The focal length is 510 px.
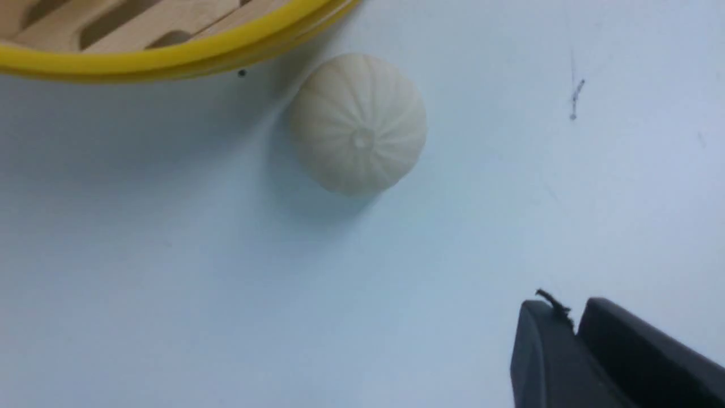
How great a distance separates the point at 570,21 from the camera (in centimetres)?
22.0

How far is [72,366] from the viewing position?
232 millimetres

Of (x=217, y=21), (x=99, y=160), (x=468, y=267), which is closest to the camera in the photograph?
(x=217, y=21)

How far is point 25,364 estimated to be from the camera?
0.23 m

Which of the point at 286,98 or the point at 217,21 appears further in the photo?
the point at 286,98

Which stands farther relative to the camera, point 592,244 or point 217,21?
point 592,244

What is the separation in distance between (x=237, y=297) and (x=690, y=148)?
22.0 cm

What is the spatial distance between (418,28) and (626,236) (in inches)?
5.45

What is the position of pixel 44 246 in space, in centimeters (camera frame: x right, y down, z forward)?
(-13.6, 1.5, 21.7)

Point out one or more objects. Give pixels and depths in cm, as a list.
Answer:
- steamer basket (170,56): 13.9 cm
- pleated bun (358,124): 18.5 cm

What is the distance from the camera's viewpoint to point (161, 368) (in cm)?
23.6

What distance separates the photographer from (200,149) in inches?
8.48

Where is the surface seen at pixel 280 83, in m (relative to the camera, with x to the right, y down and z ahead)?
(-0.035, -0.053, 0.213)

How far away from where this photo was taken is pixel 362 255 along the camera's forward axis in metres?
0.23

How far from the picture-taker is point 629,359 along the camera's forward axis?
0.09 m

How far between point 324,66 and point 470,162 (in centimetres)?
7.9

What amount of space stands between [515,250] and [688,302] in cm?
9.7

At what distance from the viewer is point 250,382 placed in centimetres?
24.2
